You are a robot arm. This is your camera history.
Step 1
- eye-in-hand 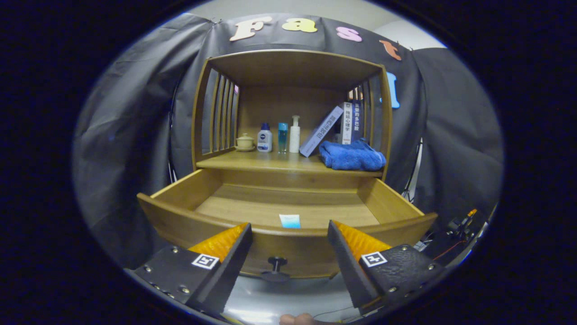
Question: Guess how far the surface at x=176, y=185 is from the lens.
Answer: 269 mm

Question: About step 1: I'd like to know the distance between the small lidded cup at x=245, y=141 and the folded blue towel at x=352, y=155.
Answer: 448 mm

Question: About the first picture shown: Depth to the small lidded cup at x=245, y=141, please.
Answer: 614 mm

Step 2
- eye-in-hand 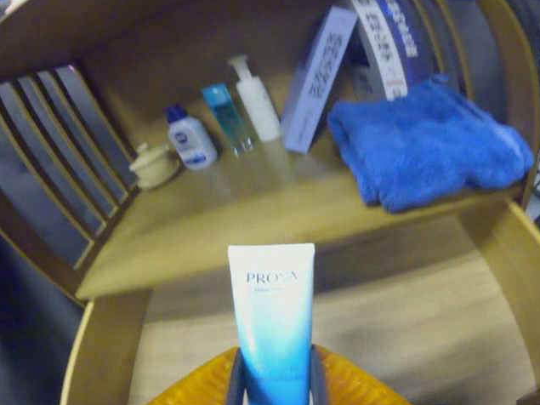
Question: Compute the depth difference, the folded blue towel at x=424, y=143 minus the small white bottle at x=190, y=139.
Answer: -225 mm

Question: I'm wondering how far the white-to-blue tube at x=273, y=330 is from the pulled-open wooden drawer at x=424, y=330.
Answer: 239 mm

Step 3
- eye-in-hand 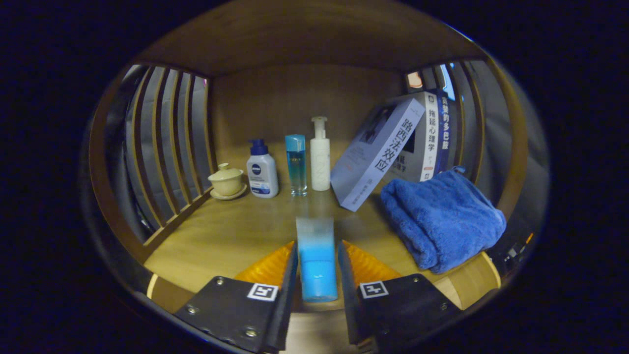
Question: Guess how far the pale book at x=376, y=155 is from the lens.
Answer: 249 mm

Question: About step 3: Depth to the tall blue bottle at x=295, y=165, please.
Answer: 340 mm

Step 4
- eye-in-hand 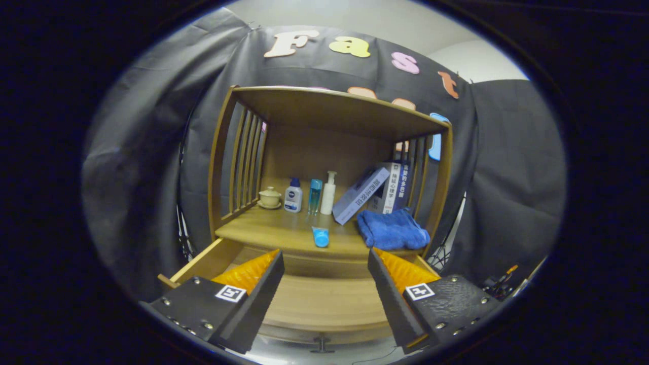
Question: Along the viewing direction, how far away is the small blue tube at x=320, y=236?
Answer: 374 mm

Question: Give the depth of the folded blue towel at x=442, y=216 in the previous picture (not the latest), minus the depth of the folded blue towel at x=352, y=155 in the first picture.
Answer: -219 mm

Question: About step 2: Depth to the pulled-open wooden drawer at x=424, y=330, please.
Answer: 246 mm

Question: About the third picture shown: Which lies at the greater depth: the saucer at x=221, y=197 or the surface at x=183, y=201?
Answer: the saucer at x=221, y=197

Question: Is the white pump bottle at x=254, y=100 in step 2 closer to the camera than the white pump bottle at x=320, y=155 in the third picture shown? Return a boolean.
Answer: false

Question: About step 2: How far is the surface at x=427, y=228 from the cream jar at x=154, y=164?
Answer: 471 mm

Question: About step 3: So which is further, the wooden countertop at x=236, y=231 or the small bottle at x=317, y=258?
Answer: the wooden countertop

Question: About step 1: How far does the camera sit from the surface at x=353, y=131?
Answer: 517 mm

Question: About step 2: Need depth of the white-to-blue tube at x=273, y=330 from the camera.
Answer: 112 mm

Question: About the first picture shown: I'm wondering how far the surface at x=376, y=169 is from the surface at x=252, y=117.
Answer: 614 mm

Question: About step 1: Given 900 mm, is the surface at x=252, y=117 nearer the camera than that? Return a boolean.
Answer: true

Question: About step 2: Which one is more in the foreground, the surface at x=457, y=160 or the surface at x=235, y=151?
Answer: the surface at x=457, y=160

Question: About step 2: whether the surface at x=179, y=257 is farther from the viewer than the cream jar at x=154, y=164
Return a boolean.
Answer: false

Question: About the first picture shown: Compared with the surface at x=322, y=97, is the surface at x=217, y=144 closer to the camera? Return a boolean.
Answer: true

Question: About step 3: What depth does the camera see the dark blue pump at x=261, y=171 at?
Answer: 326 mm

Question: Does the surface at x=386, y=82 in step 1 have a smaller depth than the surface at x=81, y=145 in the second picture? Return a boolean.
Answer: true

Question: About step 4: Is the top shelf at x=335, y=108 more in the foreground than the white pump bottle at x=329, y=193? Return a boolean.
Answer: true

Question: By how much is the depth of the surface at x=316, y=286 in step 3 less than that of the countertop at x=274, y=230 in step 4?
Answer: 320 mm

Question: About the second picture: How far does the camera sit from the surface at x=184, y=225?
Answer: 359 mm

